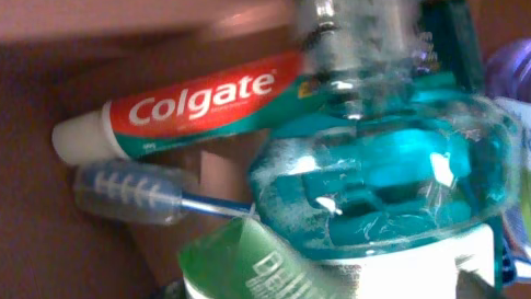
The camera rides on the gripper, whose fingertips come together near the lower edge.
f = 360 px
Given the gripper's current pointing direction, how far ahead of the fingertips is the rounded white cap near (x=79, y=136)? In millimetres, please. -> Approximately 37 mm.
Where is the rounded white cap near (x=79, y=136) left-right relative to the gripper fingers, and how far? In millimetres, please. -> 75 mm to the left.
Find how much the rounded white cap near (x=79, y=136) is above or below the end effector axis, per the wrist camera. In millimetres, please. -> 32 mm up.
